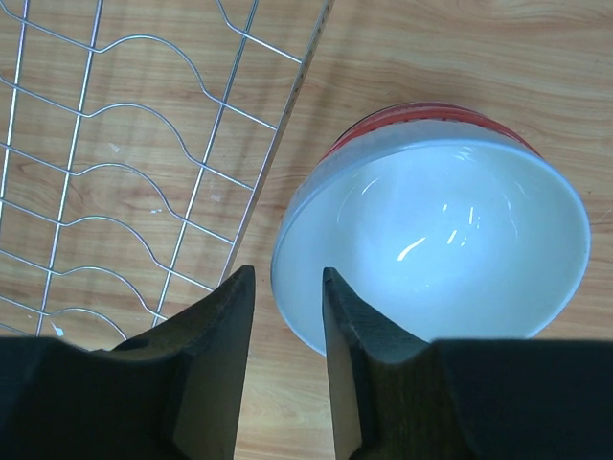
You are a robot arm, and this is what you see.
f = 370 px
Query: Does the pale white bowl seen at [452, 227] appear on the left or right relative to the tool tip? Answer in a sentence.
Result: I'm going with right.
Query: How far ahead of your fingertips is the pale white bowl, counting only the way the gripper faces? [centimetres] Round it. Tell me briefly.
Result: Roughly 3 cm ahead of the tips.
